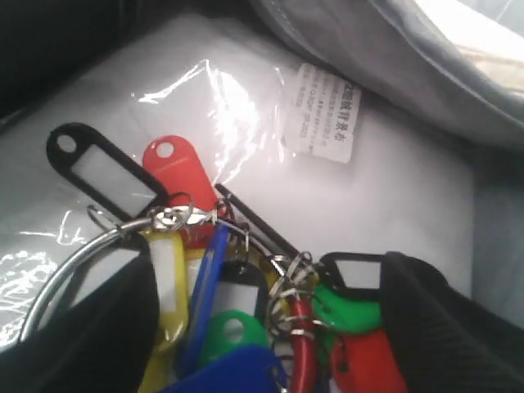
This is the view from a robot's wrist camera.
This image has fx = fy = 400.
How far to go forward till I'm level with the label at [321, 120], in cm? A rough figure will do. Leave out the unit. 9
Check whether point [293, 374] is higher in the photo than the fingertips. no
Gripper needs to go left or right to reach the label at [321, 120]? right
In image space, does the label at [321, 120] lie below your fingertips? no
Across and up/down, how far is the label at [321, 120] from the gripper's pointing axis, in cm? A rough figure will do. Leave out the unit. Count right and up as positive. 3, 3
